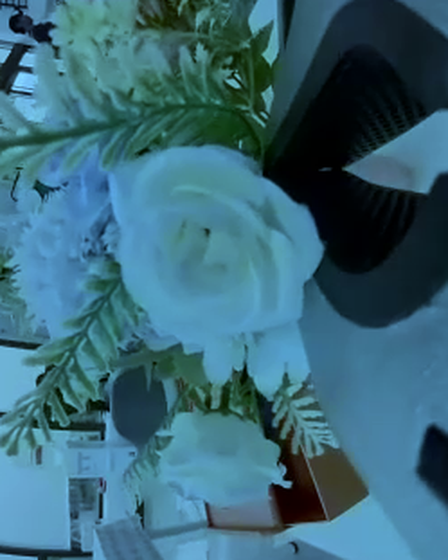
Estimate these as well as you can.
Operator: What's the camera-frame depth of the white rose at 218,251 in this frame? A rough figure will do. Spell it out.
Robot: nine centimetres
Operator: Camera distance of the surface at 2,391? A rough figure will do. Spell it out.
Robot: two hundred thirty-two centimetres
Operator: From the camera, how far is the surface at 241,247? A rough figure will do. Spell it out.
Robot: nine centimetres
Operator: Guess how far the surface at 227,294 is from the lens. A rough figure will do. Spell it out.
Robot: nine centimetres
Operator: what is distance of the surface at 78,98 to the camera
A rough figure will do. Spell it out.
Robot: seven centimetres
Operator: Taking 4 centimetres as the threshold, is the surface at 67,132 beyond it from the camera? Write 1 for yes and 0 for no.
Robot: 1
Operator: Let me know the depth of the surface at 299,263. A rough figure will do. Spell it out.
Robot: nine centimetres
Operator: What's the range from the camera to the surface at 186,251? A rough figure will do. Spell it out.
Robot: nine centimetres
